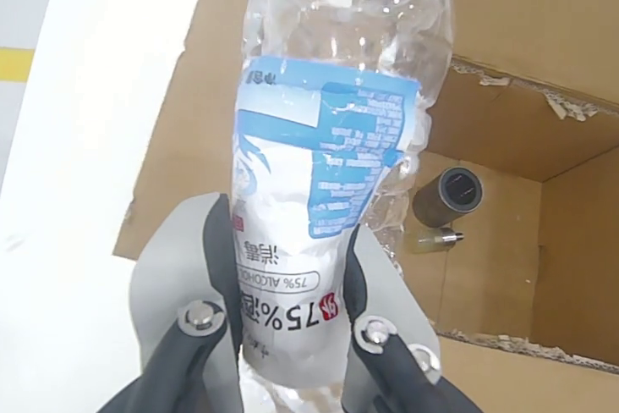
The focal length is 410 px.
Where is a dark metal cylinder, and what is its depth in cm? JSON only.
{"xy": [453, 194], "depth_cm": 44.8}
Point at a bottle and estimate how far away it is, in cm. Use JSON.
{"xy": [322, 166], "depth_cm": 9.3}
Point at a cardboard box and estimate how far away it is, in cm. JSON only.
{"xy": [616, 246], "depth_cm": 37.4}
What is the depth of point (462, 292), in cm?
46.6
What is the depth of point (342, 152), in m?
0.093
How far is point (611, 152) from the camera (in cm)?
40.3
